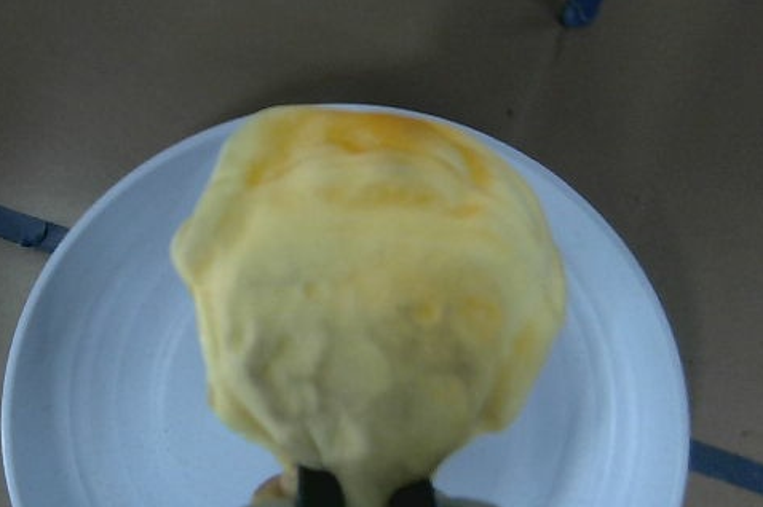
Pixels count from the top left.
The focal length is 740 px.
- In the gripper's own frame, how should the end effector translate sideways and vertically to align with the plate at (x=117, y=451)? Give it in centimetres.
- 7.1 centimetres to the left / 3.2 centimetres down.
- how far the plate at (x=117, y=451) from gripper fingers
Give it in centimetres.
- 10.8 centimetres.
